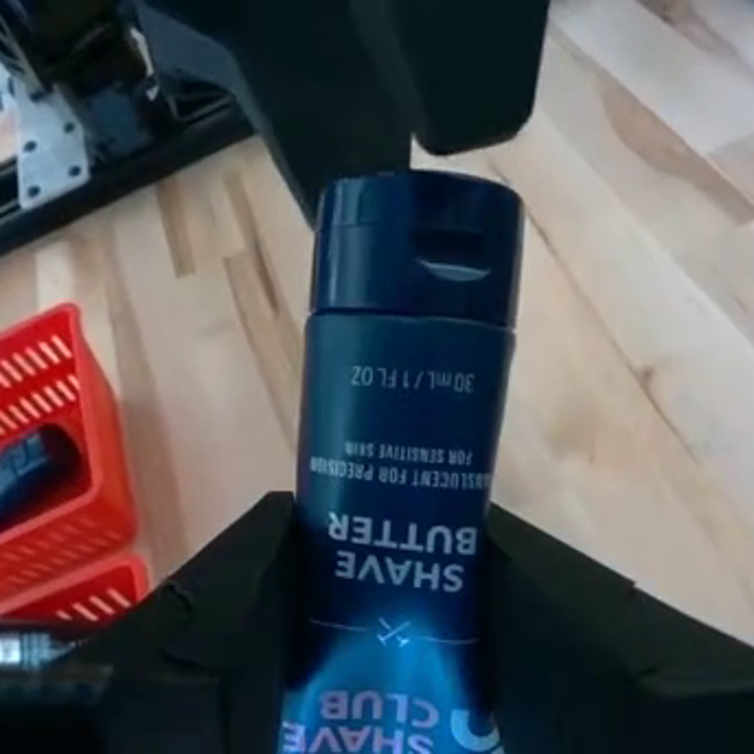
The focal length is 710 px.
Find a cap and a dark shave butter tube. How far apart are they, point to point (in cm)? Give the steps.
Cap: at (417, 229), depth ≈ 8.6 cm
Dark shave butter tube: at (386, 715), depth ≈ 8.6 cm
Offset across the image ≈ 5.9 cm
Depth offset = 8.6 − 8.6 = 0.0 cm
Distance = √(offset across the image² + depth offset²) = √(5.9² + 0.0²) = 5.9 cm
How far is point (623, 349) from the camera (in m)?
0.297
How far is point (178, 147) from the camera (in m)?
0.447
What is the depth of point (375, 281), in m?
0.087
